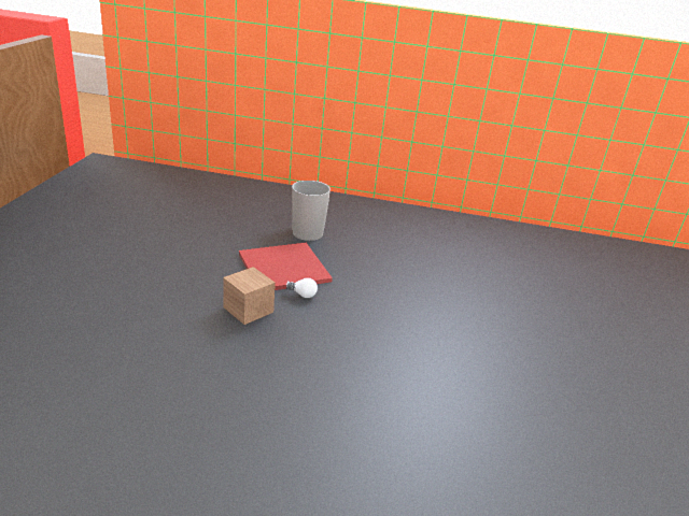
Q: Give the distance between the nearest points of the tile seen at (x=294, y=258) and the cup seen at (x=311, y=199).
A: 0.02 metres
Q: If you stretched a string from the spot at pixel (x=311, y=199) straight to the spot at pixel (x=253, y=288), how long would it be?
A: 0.22 metres
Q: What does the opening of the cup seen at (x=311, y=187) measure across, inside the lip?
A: 0.06 metres
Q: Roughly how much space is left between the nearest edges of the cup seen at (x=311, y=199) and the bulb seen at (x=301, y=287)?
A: 0.14 metres
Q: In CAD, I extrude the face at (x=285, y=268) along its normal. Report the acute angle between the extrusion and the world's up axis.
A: 0 deg
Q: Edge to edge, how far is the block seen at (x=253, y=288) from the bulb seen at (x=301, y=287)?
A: 0.04 metres
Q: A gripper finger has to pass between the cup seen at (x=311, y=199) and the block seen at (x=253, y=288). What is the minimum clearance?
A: 0.17 metres
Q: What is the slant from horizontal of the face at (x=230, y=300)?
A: 90 deg
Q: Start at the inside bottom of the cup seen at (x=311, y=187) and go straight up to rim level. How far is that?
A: 0.07 metres
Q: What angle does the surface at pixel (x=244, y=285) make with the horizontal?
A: 1 deg
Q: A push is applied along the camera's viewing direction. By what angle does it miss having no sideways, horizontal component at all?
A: 60 deg
